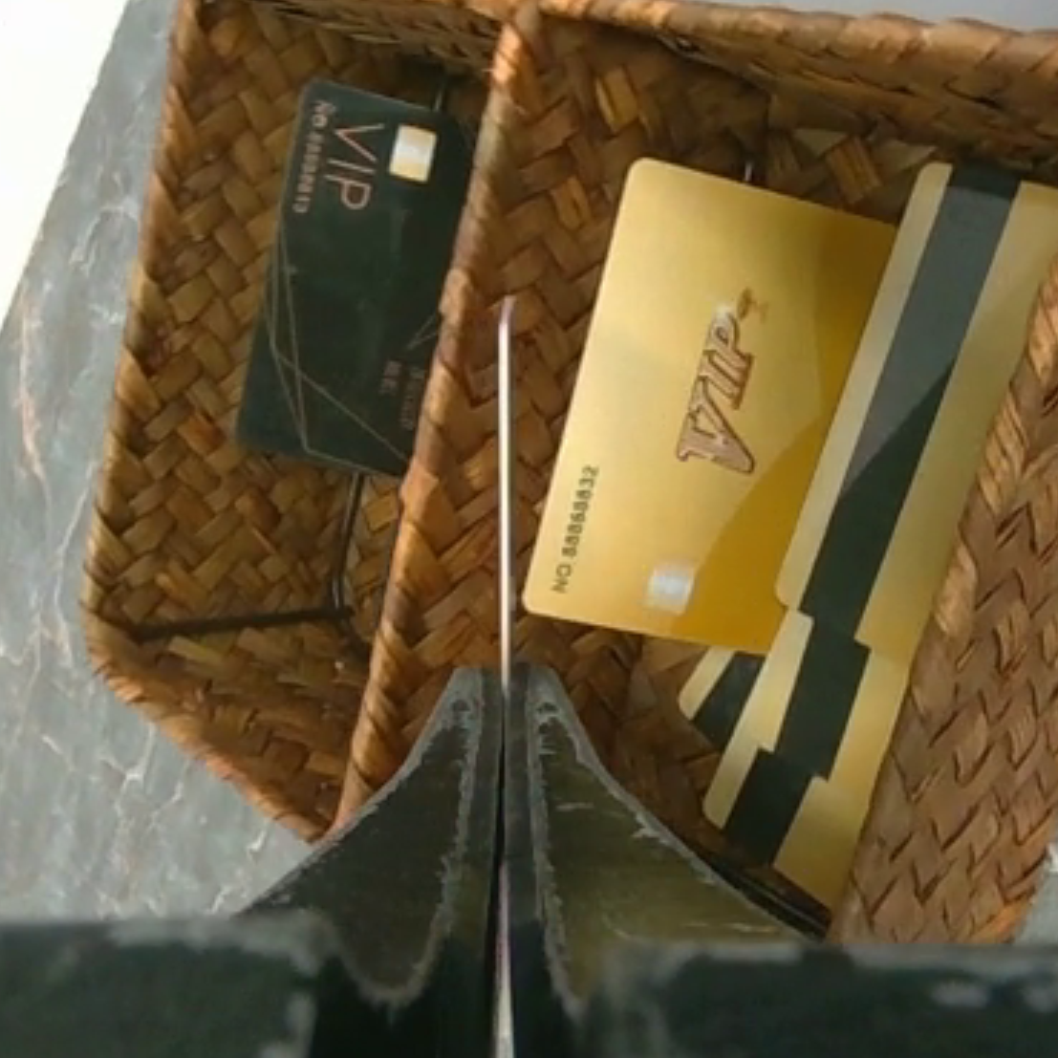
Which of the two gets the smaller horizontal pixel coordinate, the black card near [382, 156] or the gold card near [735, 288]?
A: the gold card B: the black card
B
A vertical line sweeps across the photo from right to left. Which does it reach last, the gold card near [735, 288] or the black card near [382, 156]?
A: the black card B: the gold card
A
